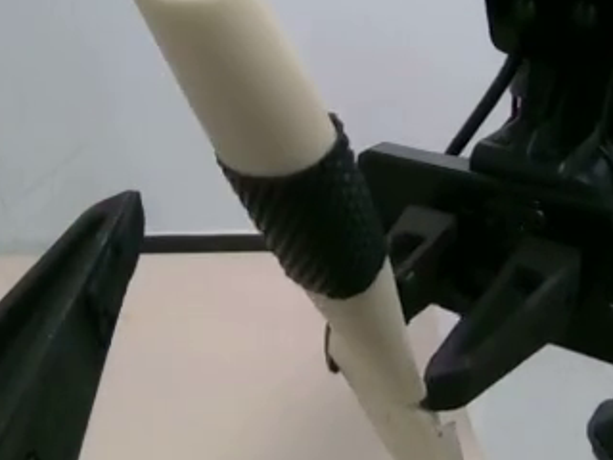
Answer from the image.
nearest to cam (the spot at pixel (585, 117)|the spot at pixel (520, 315)) ... the spot at pixel (520, 315)
the spot at pixel (560, 158) depth ... 0.207 meters
the spot at pixel (567, 252) depth value ... 0.188 meters
